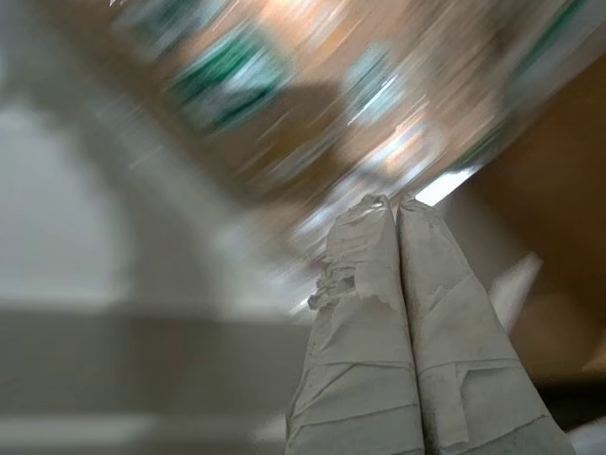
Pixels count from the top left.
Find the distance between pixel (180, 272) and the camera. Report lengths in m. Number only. 0.540
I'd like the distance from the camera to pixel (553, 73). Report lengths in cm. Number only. 23.6
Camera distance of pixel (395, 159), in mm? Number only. 297
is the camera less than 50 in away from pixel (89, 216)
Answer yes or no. yes
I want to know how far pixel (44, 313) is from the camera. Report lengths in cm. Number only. 54.0
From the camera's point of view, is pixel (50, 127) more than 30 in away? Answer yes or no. no
